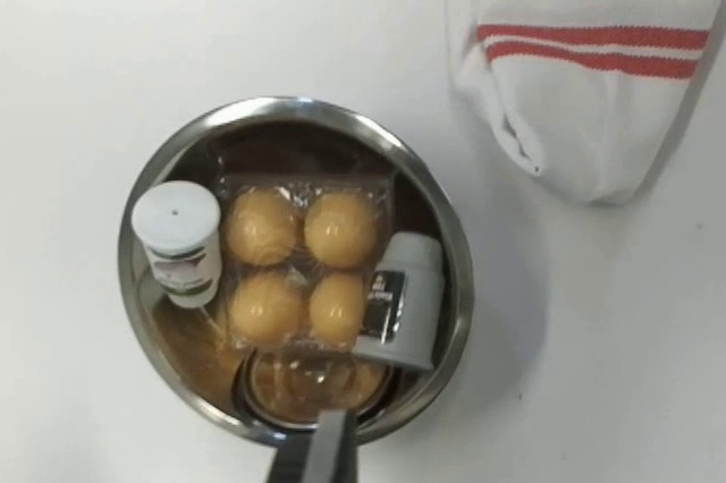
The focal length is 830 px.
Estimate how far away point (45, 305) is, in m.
0.569
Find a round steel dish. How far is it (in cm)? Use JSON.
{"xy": [463, 285], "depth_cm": 46.6}
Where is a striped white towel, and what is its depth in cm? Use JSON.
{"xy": [593, 103], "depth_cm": 43.6}
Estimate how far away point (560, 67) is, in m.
0.433
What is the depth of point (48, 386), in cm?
59.2
